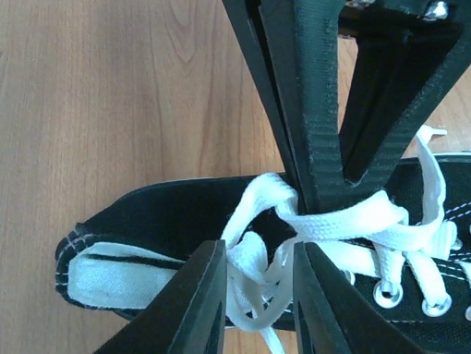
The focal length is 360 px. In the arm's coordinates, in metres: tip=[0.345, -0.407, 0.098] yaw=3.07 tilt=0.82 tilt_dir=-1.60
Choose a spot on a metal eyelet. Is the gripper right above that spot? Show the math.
Metal eyelet: at (389, 300)
Spot straight below the gripper: (267, 271)
Gap right in the image ~ 0.041 m
Gap up in the image ~ -0.010 m
Image right, in the arm's axes = (cos(yaw), sin(yaw)) = (cos(3.07), sin(3.07)) = (-0.997, 0.072)
Image up, in the arm's axes = (-sin(yaw), cos(yaw)) = (-0.072, -0.997)
Move = gap right * image right + gap up * image up = 0.041 * (-0.997, 0.072) + (-0.010) * (-0.072, -0.997) = (-0.040, 0.013) m
Target = tip + move = (0.345, -0.407) + (-0.040, 0.013) = (0.305, -0.394) m
Length of the move = sqrt((-0.040)**2 + 0.013**2) = 0.042 m
Lined up (within 0.02 m)? 0.042 >= 0.02, so no
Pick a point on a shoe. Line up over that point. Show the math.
Shoe: at (463, 286)
Spot straight below the gripper: (267, 271)
Gap right in the image ~ 0.066 m
Gap up in the image ~ -0.006 m
Image right, in the arm's axes = (cos(yaw), sin(yaw)) = (cos(3.07), sin(3.07)) = (-0.997, 0.072)
Image up, in the arm's axes = (-sin(yaw), cos(yaw)) = (-0.072, -0.997)
Move = gap right * image right + gap up * image up = 0.066 * (-0.997, 0.072) + (-0.006) * (-0.072, -0.997) = (-0.065, 0.011) m
Target = tip + move = (0.345, -0.407) + (-0.065, 0.011) = (0.280, -0.396) m
Length of the move = sqrt((-0.065)**2 + 0.011**2) = 0.066 m
Lined up already (within 0.02 m)? 0.066 >= 0.02, so no
